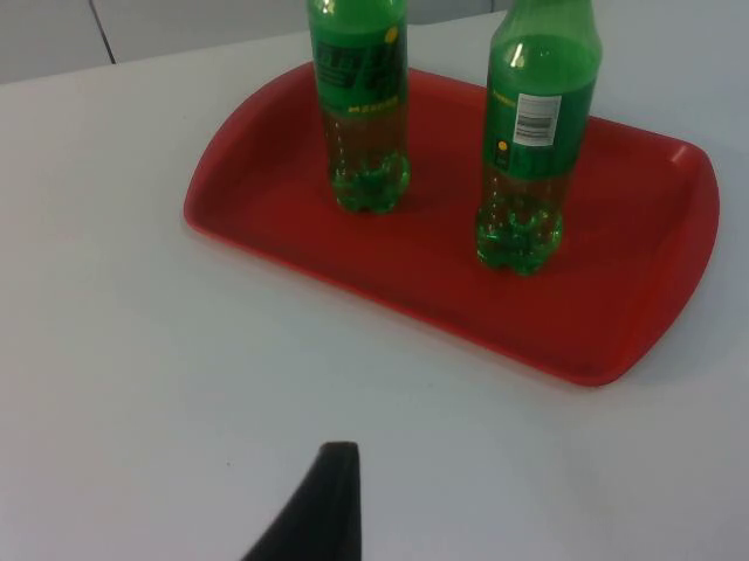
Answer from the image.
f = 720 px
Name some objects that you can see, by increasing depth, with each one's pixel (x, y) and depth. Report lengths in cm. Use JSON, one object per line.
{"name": "green plastic bottle", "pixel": [545, 56], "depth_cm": 38.3}
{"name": "green plastic bottle", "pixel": [359, 46], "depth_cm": 43.9}
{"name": "red tray", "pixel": [643, 212], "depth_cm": 54.7}

